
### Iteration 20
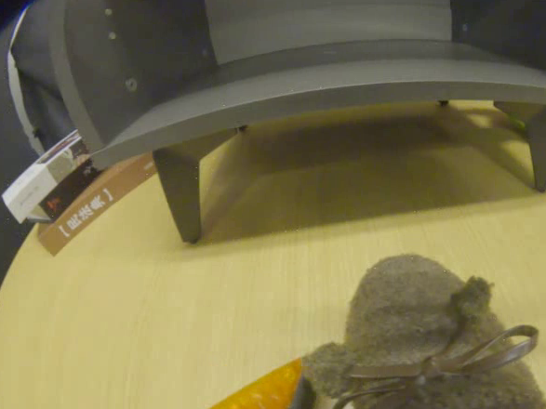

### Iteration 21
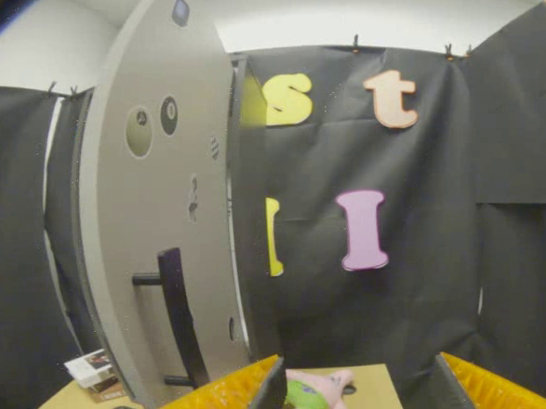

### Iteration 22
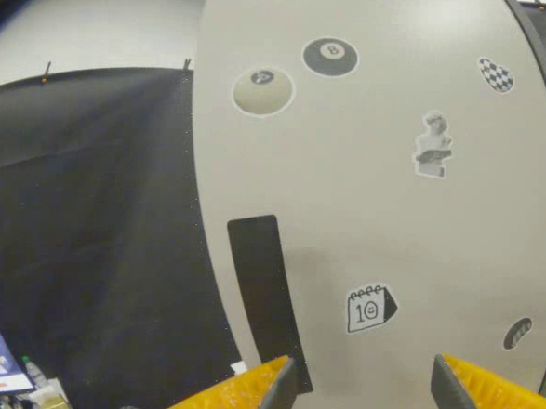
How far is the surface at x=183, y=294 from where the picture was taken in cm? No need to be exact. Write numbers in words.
One hundred seven centimetres
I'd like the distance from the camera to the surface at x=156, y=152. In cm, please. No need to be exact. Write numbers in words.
One hundred seven centimetres
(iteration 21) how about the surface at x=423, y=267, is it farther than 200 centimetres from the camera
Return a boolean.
False
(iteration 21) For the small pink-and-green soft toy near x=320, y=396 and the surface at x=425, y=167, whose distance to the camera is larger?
The surface at x=425, y=167
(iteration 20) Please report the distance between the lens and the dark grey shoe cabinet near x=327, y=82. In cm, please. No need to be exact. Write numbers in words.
Seventeen centimetres
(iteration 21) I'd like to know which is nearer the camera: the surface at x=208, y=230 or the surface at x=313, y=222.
The surface at x=208, y=230
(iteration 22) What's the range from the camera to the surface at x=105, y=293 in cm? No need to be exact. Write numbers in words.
Ninety-four centimetres
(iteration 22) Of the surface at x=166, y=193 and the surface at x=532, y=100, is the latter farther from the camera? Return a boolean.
False
